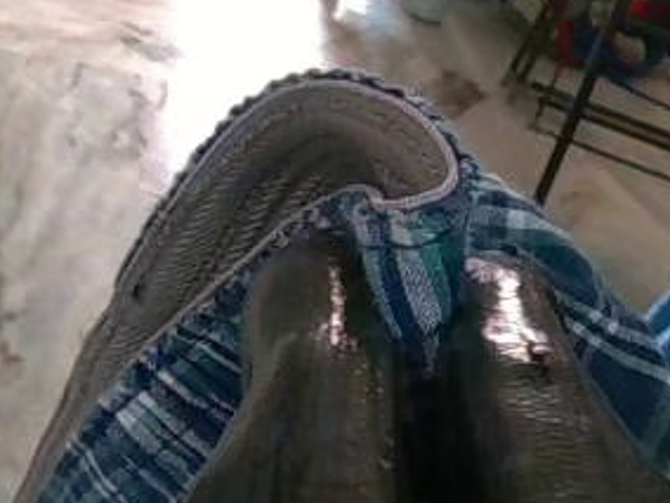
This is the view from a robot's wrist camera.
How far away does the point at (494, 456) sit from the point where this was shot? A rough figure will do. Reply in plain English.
Somewhere near 7 cm.

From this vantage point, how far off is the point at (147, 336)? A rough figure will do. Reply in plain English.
13 cm, roughly.

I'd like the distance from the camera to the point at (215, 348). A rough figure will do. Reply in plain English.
Close to 12 cm.

